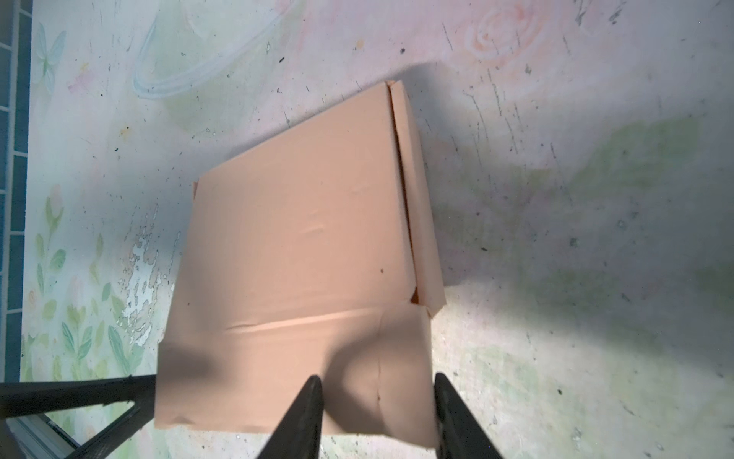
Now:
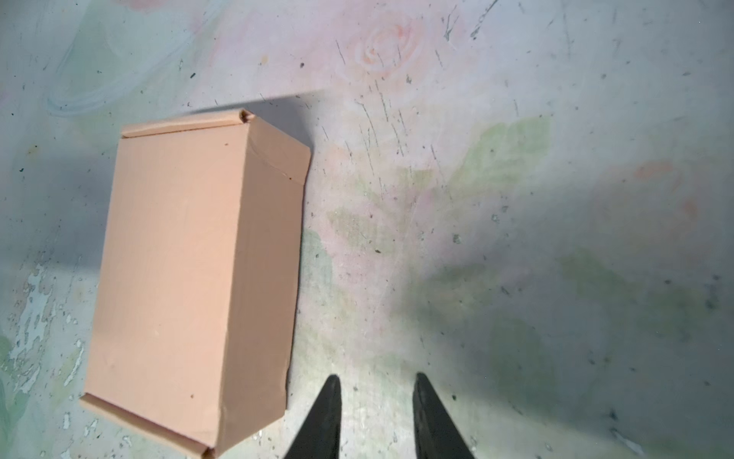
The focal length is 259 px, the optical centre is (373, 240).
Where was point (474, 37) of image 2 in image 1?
[613, 21]
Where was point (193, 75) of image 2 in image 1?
[282, 59]
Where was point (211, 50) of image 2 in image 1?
[300, 33]
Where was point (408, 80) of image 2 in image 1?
[528, 71]
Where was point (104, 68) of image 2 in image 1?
[188, 50]
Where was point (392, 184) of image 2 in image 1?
[503, 182]
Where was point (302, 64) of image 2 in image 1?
[402, 50]
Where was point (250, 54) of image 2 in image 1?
[343, 38]
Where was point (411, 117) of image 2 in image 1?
[529, 112]
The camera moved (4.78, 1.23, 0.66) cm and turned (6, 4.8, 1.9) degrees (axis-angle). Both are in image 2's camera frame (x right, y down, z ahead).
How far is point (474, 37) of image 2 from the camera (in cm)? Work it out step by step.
In image 1: (613, 21)
Lens distortion: small, but non-square pixels can throw off triangulation
Estimated depth ≈ 13.8 cm
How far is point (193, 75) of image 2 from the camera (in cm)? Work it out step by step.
In image 1: (282, 59)
Lens distortion: small, but non-square pixels can throw off triangulation
Estimated depth ≈ 20.4 cm
